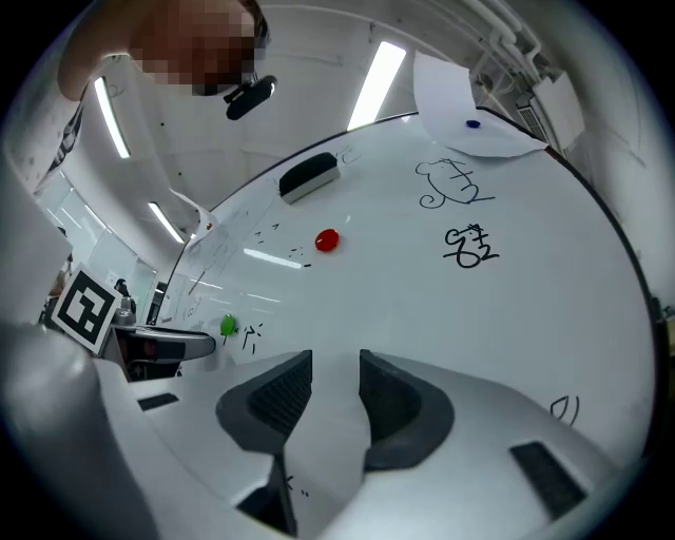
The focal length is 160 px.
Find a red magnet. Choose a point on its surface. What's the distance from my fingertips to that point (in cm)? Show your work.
Where the fingertips would meet: pixel (327, 346), depth ≈ 10.7 cm
Red magnet: pixel (327, 239), depth ≈ 17.8 cm
Forward = object depth - fingertip depth = 17.8 - 10.7 = 7.1 cm
Right of the fingertips ≈ -0.5 cm
Down from the fingertips ≈ -8.9 cm
Total distance = √(forward² + right² + down²) = √(7.1² + (-0.5)² + (-8.9)²) = 11.4 cm
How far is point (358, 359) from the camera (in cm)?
11.6
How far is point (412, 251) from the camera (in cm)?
13.9
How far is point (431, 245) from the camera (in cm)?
13.4
